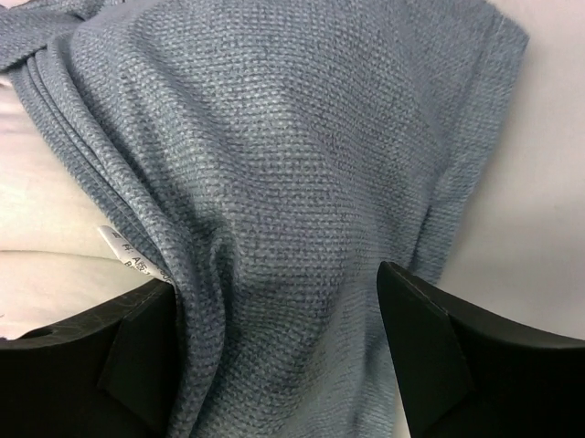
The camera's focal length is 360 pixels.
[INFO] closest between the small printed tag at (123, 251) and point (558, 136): the small printed tag at (123, 251)
